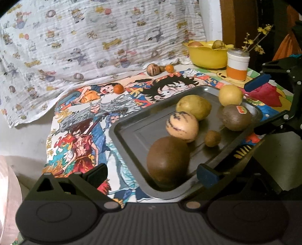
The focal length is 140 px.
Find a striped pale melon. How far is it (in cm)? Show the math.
Pixel: (182, 126)
Edge pixels: (168, 119), (198, 132)
Size in pixels = sqrt((198 - 168)^2 + (132 - 119)^2) = 33 px
Real size: about 5.2 cm
Distance from the camera = focal length * real size / size in pixels = 140 * 5.2 / 33 = 22.1 cm
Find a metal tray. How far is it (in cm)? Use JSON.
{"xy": [132, 132], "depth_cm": 28.0}
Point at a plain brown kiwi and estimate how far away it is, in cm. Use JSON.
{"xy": [168, 162], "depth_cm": 16.7}
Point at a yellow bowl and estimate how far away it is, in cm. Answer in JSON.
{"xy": [206, 56], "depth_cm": 44.0}
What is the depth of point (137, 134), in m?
0.27
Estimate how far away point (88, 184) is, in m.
0.08
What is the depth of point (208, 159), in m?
0.21
